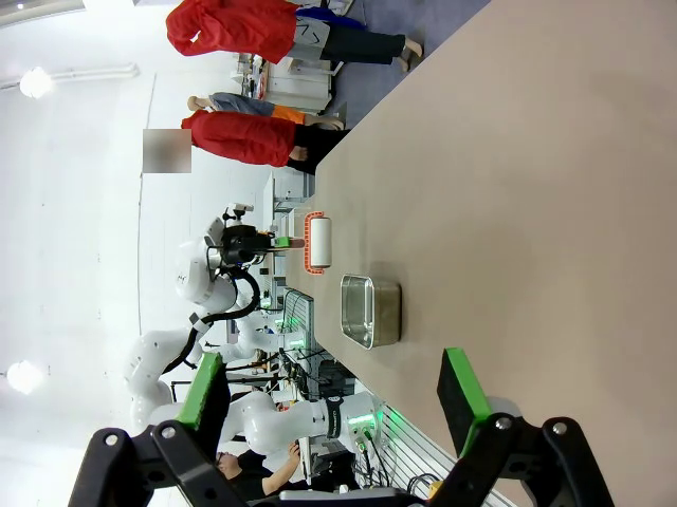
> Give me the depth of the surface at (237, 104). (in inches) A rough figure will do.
~133 inches
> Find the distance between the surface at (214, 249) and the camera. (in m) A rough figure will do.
~0.88 meters
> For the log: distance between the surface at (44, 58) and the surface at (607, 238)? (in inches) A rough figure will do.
~217 inches
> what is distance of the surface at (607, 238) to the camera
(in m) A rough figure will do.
~0.26 meters
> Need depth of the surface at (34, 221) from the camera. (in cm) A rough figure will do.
~359 centimeters
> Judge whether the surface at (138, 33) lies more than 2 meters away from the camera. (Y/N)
Y
